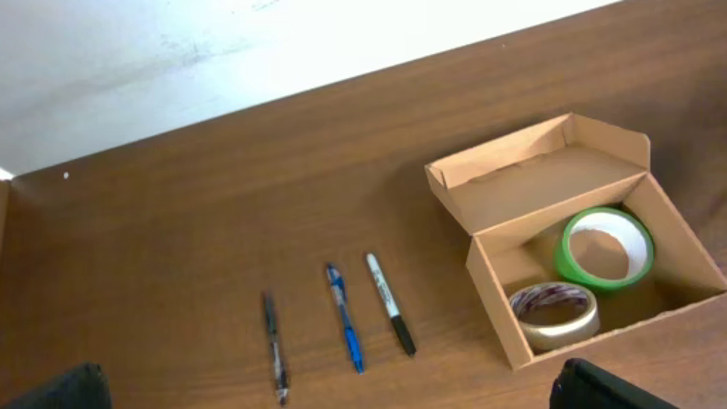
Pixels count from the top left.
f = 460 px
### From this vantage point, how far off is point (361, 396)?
52.7 centimetres.

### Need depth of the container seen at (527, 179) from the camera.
56.0 centimetres.

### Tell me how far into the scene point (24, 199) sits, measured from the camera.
72.5 centimetres.

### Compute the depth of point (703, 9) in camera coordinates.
68.2 centimetres.

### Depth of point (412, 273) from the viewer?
58.0 centimetres.

